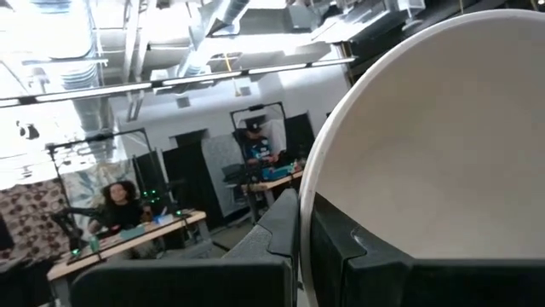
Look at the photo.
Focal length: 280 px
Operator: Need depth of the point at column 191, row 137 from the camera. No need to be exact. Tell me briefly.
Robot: Approximately 3.7 m.
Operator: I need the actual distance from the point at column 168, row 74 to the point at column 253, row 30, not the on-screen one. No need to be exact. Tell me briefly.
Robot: approx 1.2 m
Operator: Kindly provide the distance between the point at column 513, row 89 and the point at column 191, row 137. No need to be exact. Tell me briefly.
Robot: Close to 3.8 m.
